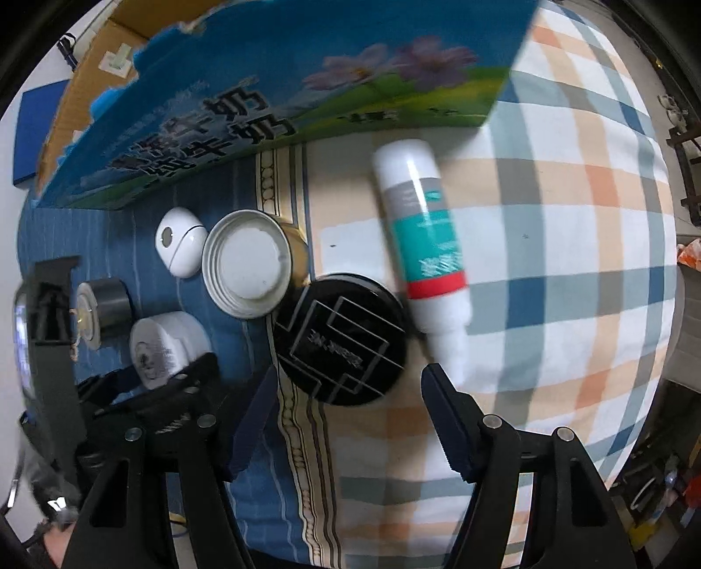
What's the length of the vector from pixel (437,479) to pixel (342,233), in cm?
17.8 cm
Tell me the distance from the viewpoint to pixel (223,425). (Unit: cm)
6.8 cm
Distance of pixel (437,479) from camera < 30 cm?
Yes
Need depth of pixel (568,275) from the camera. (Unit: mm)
116 mm
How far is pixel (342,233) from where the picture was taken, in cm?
14.3 cm
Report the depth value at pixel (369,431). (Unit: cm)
15.8 cm
